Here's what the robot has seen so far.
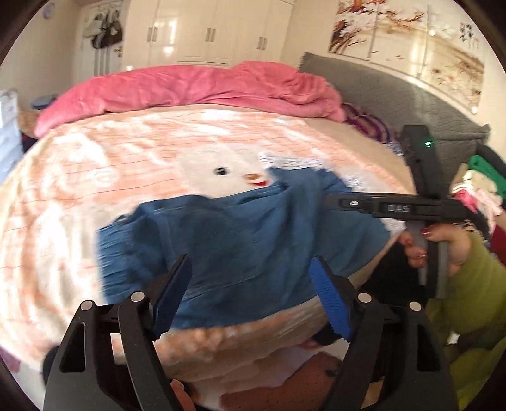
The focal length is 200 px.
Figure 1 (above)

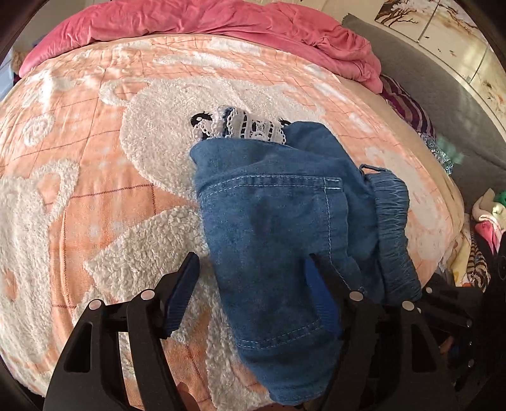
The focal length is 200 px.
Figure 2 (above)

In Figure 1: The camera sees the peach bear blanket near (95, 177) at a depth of 282 millimeters.
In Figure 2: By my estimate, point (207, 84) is 242 millimeters from the camera.
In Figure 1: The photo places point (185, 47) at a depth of 1821 millimeters.
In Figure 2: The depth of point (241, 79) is 285 millimeters.
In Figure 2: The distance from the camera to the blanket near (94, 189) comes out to 114 millimeters.
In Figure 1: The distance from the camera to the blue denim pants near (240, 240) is 240 millimeters.
